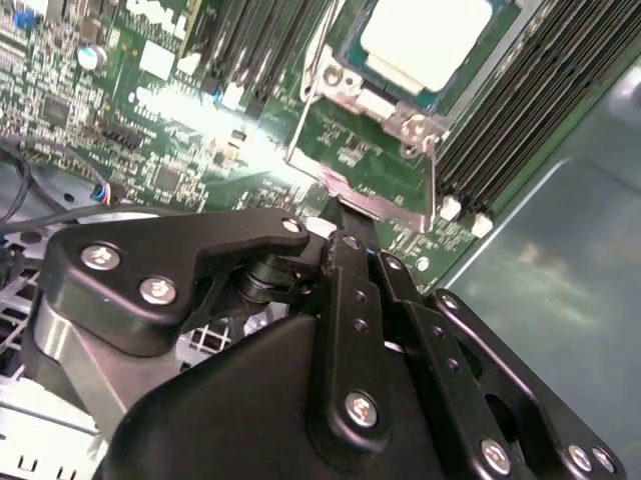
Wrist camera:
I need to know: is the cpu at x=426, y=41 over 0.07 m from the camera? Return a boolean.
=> true
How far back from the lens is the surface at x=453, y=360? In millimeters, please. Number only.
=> 88
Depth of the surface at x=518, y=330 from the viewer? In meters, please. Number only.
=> 0.237
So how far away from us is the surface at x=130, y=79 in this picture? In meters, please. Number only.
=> 0.182
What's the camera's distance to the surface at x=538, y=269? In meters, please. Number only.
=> 0.212
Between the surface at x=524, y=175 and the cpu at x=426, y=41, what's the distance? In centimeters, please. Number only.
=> 8.8
